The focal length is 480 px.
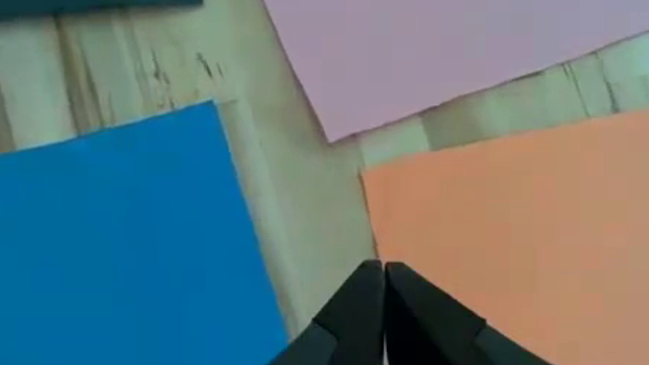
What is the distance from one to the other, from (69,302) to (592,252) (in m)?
0.266

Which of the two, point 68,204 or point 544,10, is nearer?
point 68,204

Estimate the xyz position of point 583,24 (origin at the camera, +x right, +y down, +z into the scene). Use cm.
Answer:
(16.2, -9.9, 29.5)

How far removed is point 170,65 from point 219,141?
0.046 m

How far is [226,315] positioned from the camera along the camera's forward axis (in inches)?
8.46

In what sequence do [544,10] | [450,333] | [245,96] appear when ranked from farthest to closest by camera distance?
[544,10]
[245,96]
[450,333]

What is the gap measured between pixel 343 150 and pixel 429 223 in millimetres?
59

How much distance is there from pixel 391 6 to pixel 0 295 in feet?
0.777

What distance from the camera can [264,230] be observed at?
229mm

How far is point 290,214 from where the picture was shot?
23.3 cm

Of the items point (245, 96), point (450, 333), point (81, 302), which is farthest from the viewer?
point (245, 96)

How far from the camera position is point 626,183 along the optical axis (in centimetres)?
27.4

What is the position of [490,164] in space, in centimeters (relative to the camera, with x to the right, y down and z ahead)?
(9.1, -0.9, 26.0)

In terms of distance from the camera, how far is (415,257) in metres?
0.239

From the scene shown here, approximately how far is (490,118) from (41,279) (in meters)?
0.236

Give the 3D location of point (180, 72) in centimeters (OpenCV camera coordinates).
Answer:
(-7.0, -5.3, 23.9)

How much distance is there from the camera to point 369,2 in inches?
10.57

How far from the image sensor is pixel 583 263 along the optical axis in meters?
0.257

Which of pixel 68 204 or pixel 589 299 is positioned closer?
pixel 68 204

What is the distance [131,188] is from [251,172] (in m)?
0.055

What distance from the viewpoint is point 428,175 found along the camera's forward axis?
0.826ft

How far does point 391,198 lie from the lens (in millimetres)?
244

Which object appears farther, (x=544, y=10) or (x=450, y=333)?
(x=544, y=10)
